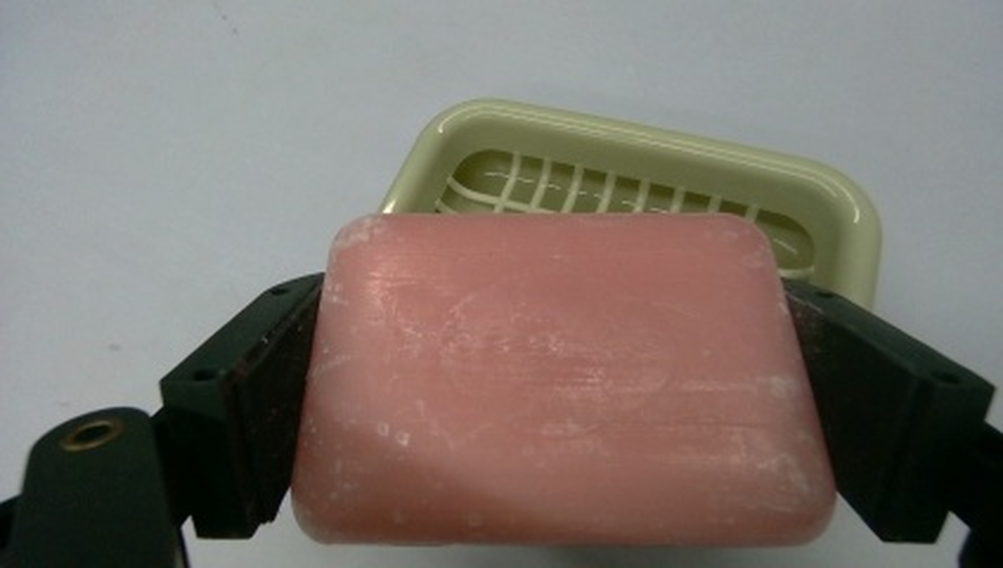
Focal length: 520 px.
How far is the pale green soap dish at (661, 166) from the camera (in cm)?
13.3
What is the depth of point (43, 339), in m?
0.182
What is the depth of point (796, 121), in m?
0.172
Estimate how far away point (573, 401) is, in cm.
7.1
